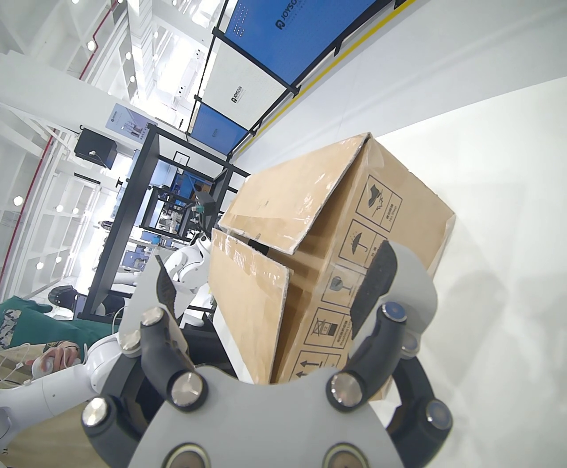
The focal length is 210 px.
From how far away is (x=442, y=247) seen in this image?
0.244 meters

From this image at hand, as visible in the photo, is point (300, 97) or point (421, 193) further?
point (300, 97)

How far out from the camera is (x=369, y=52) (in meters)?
1.681

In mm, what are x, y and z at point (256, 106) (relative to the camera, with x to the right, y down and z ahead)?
(-382, -1981, 3235)

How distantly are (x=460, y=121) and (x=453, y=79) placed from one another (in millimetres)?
1147

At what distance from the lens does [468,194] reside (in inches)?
9.49

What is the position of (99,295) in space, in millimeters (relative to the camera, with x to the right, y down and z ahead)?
(-673, 223, 771)

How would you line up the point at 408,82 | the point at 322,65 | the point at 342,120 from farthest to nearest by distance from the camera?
the point at 322,65, the point at 342,120, the point at 408,82

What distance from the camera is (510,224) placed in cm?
20.1

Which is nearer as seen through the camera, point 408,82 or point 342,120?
point 408,82

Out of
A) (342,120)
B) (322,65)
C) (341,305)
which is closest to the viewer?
(341,305)

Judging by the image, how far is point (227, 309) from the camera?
29.0 centimetres

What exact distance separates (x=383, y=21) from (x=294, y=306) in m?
2.507

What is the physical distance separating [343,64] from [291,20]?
2.262 feet

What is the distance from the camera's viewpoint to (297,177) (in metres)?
0.232

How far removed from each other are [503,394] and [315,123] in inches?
89.69

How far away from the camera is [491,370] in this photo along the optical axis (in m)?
0.183

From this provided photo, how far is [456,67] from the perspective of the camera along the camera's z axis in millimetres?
991

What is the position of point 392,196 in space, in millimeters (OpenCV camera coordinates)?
(99, -34, 189)

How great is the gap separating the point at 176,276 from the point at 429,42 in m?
1.844

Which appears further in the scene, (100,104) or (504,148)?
(100,104)

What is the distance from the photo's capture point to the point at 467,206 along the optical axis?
239 millimetres

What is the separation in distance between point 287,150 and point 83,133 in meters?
2.723
